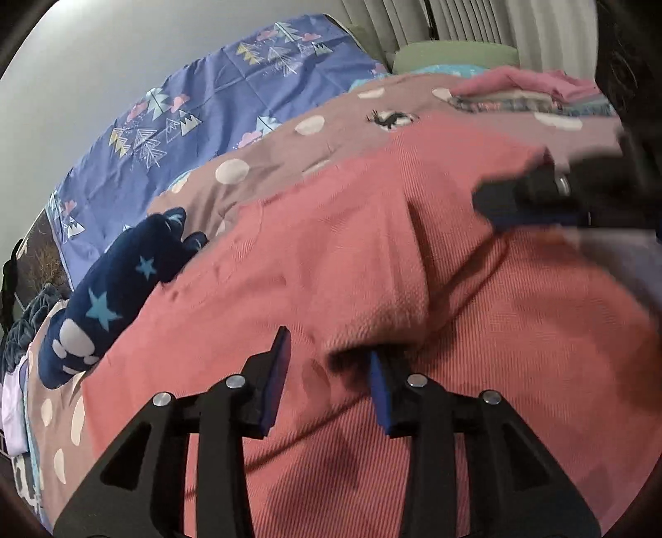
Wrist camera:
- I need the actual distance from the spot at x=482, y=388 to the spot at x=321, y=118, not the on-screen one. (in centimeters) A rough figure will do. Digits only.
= 55
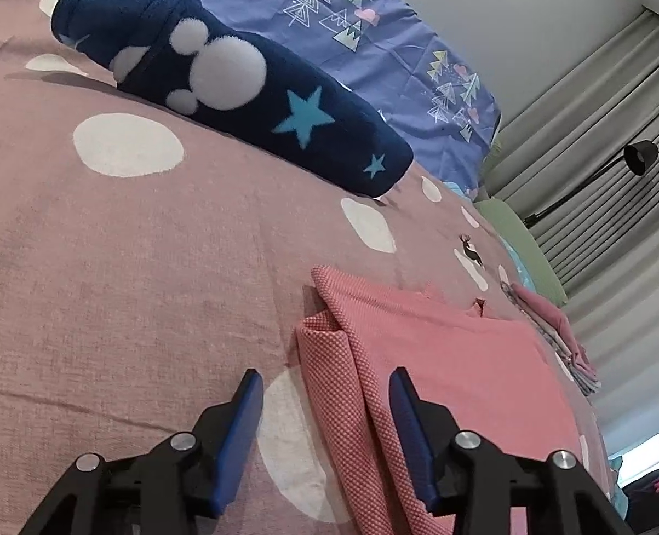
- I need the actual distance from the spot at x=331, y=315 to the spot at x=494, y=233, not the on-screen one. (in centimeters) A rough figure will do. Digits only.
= 90
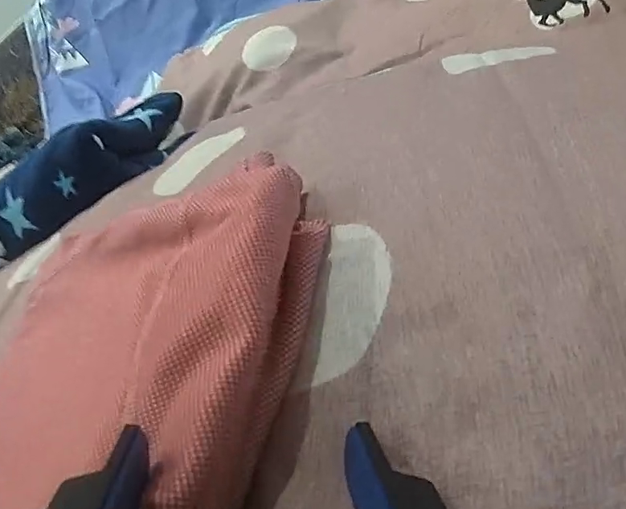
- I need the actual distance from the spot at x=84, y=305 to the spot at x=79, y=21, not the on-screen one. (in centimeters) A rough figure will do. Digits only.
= 110
